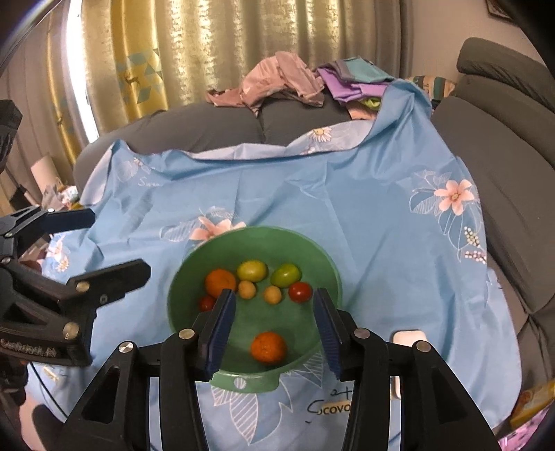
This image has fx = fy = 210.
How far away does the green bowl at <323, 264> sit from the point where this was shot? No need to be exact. ~262mm
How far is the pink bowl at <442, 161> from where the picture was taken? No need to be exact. pink bowl not visible
